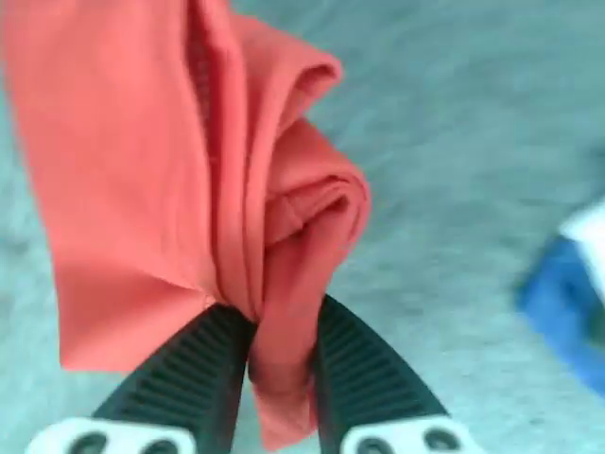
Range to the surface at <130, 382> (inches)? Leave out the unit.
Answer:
3.4
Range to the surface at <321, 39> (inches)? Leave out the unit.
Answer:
7.2
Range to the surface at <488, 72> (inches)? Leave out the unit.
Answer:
7.4
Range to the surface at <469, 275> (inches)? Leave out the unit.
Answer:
8.9
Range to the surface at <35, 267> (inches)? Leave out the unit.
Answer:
9.1
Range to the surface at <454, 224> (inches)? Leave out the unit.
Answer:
8.5
